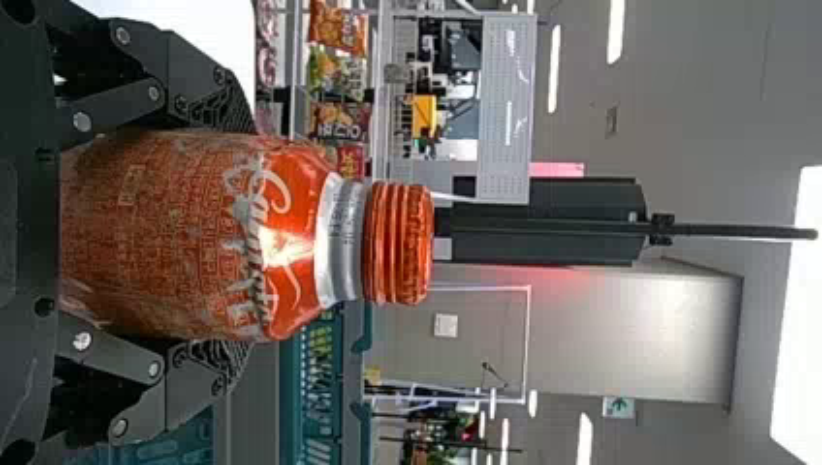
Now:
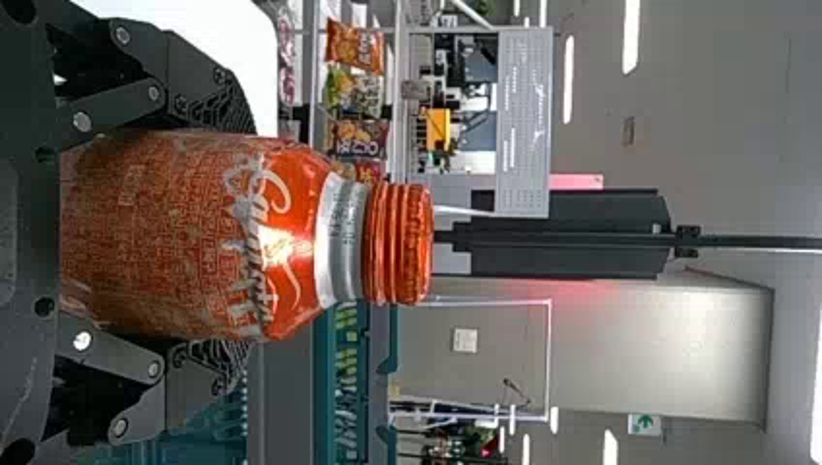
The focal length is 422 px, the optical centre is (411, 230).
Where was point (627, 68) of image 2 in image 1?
[611, 59]
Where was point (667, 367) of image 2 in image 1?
[641, 351]
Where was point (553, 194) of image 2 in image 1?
[534, 181]
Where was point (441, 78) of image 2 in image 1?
[427, 64]
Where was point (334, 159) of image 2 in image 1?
[317, 144]
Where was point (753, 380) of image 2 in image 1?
[720, 364]
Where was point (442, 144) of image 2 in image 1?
[428, 131]
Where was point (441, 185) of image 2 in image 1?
[424, 170]
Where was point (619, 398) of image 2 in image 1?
[594, 381]
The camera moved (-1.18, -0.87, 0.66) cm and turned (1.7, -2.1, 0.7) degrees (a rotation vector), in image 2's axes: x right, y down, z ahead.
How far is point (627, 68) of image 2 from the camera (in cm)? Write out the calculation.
Match in image 1: (611, 59)
Lens distortion: small
With the camera's turn undone = (611, 59) rotated by (-1.7, 2.1, -0.7) degrees = (626, 68)
Parallax in x = 626 − 627 = -1 px, too small to triangulate
Depth ≈ 415.5 cm
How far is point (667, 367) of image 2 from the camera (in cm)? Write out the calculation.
Match in image 1: (641, 351)
Lens distortion: small
With the camera's turn undone = (641, 351) rotated by (-1.7, 2.1, -0.7) degrees = (665, 364)
Parallax in y = 364 − 367 = -3 px, too small to triangulate
Depth ≈ 218.2 cm
